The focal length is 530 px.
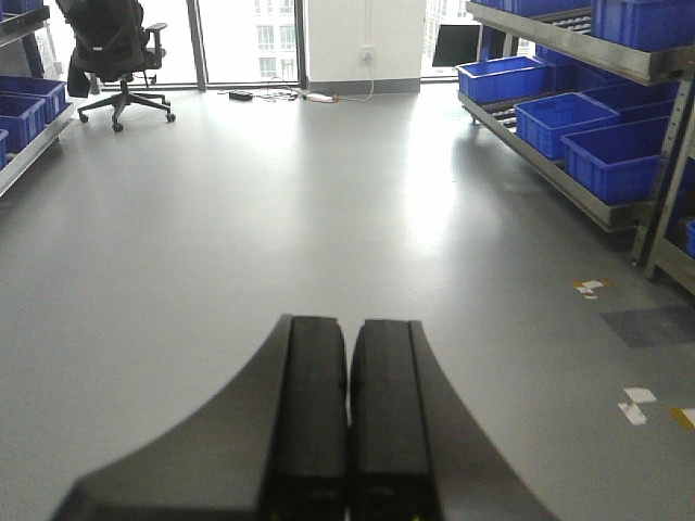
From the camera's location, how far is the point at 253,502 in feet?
0.200

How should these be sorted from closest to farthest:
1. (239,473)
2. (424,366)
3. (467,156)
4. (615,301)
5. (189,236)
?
(239,473) < (424,366) < (615,301) < (189,236) < (467,156)

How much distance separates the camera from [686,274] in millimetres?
1675

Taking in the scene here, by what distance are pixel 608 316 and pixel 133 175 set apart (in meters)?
2.278

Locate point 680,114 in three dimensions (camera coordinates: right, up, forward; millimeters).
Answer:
(1107, 390, 1729)

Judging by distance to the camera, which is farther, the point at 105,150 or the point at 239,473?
the point at 105,150

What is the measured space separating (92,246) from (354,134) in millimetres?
1741

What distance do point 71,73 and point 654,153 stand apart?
3.376 metres

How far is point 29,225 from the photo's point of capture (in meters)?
2.323

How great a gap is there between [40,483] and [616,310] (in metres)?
1.655

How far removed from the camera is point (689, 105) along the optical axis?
1.719 metres

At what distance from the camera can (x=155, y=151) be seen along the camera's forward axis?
3.129 m

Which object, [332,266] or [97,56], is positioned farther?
[97,56]

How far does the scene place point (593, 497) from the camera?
1150 mm

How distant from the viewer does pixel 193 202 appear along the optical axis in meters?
2.498

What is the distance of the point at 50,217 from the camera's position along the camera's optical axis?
2384mm

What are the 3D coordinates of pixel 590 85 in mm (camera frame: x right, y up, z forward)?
(1371, 811, 2898)

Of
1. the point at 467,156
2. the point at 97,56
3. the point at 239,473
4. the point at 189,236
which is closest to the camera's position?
the point at 239,473

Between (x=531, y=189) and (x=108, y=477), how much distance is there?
266.1cm

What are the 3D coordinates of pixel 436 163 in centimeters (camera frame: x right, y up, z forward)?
(54.4, 39.1, 287.0)

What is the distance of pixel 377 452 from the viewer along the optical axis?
0.078m

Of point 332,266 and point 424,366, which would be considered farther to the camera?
point 332,266

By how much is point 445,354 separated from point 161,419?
78.8 cm
